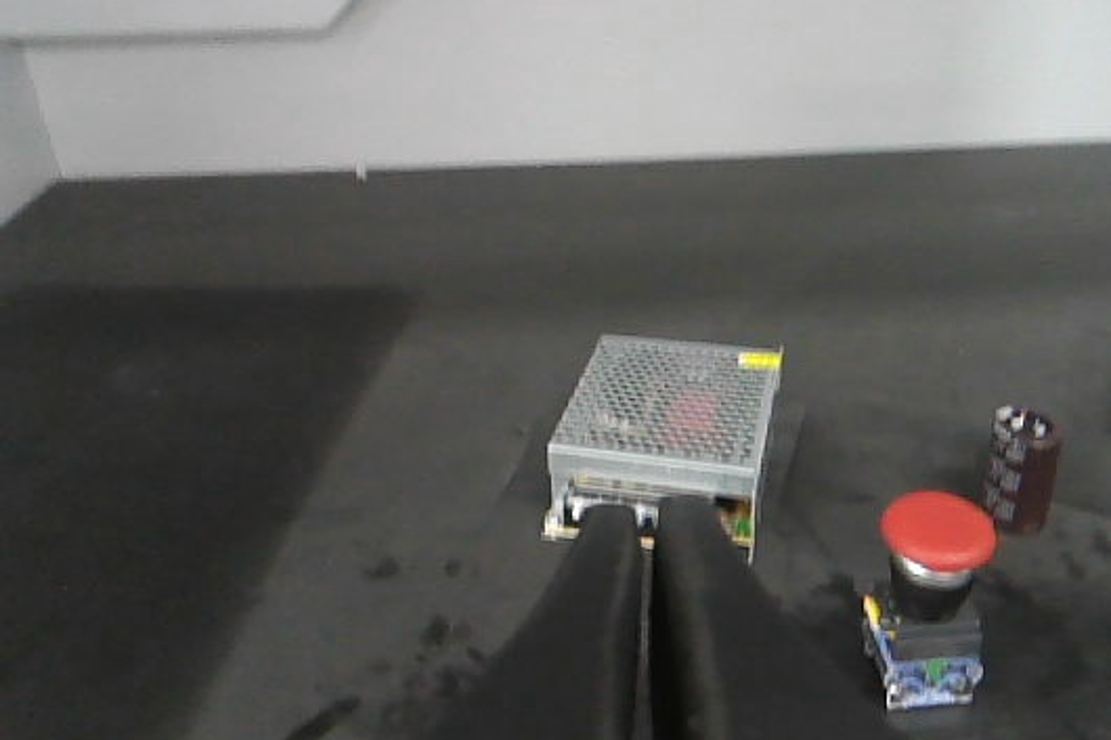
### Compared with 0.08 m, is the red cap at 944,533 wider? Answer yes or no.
no

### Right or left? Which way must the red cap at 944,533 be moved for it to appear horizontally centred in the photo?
left

